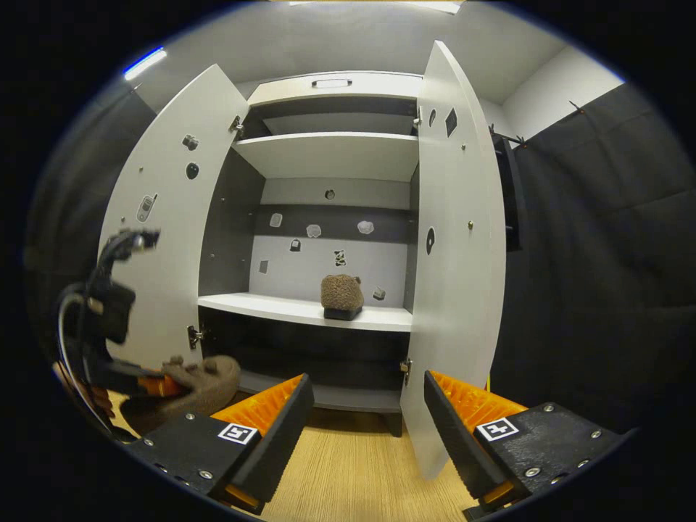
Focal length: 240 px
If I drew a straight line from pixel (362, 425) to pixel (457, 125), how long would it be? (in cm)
70.6cm
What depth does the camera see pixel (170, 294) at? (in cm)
35.9cm
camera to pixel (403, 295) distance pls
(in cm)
71.3cm
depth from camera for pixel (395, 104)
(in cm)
50.6cm
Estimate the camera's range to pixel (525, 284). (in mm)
831mm
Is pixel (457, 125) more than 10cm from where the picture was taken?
yes
